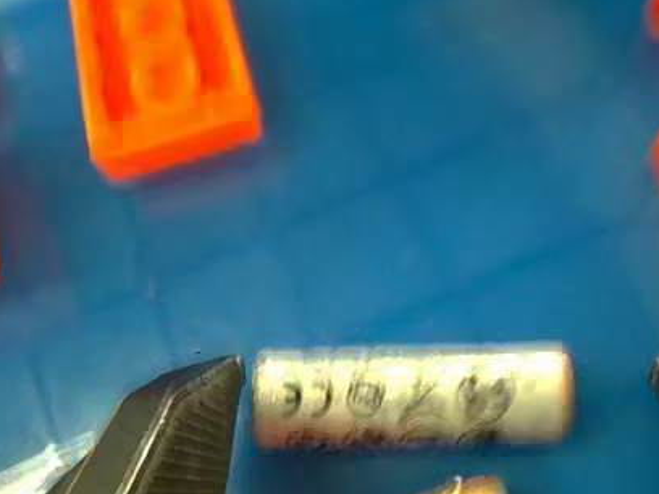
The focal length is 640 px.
the small silver-grey cylindrical battery real width - 1.6 centimeters.
the small silver-grey cylindrical battery depth from viewpoint - 10.3 centimeters.
the small silver-grey cylindrical battery major axis length - 5.2 centimeters.
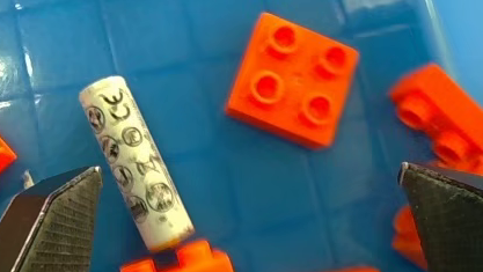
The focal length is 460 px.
the battery real width - 1.4 centimeters.
the battery depth from viewpoint - 12.6 centimeters.
the battery major axis length - 5.0 centimeters.
